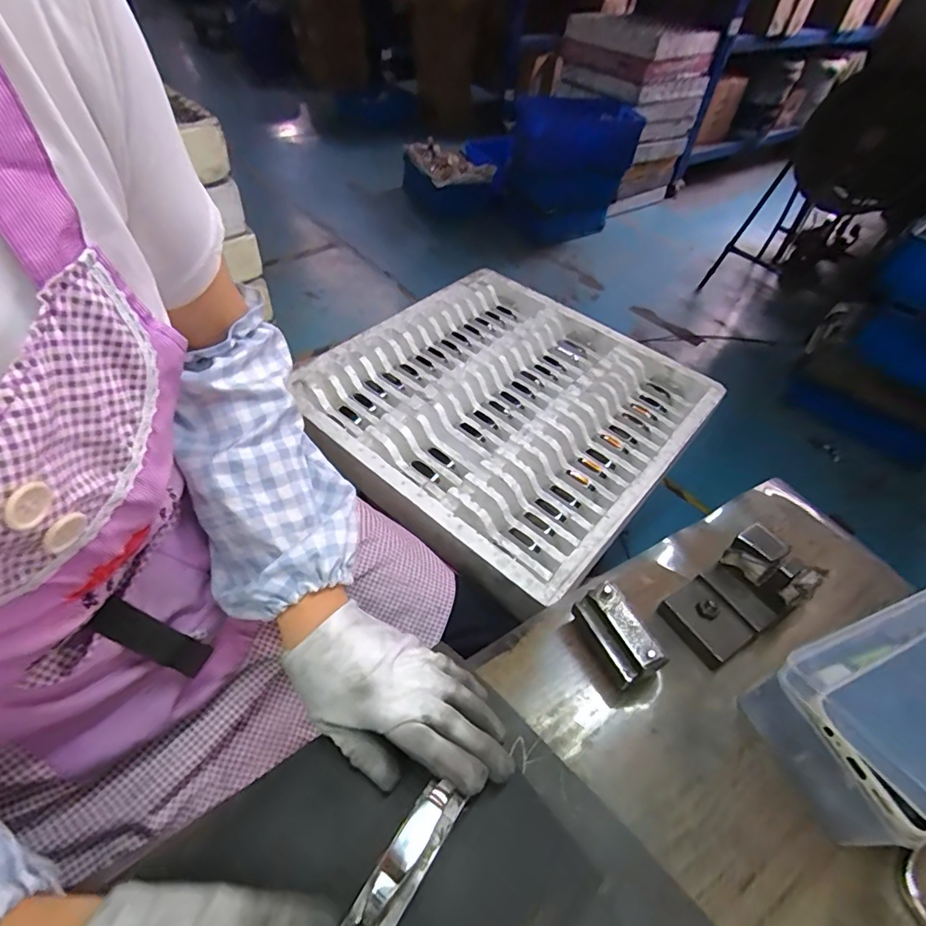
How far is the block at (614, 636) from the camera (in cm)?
39.6
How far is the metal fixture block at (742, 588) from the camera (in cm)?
41.4
